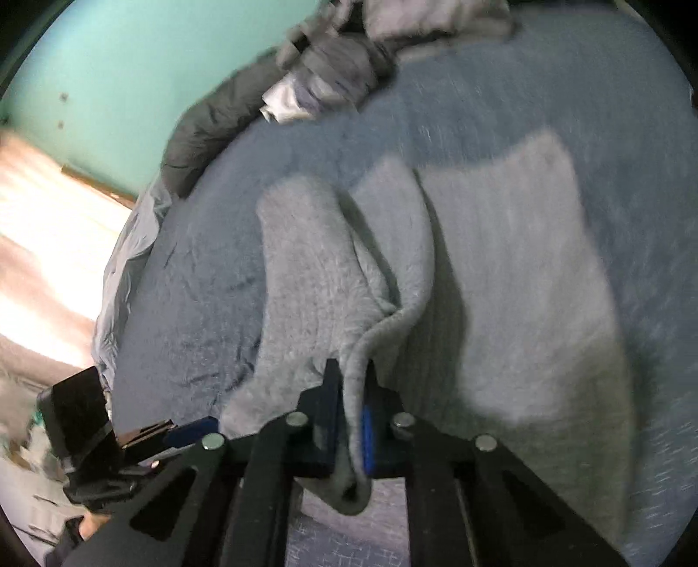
Can you tell if the spot at x=497, y=372 is closer to the camera than the spot at x=153, y=221?
yes
Depth of the spot at x=518, y=339 from the viewer? Report lengths in cm.
13.7 cm
Camera-to-spot at x=310, y=174 range? Report lengths in cm.
36.7 cm
If you stretched a string from the spot at x=518, y=339 straight to the spot at x=435, y=337, how long would it be? Report lengths in cm.
5.5 cm
How far into the scene is the spot at x=435, y=337, counting from the camera? Report lengths in cm.
16.7 cm
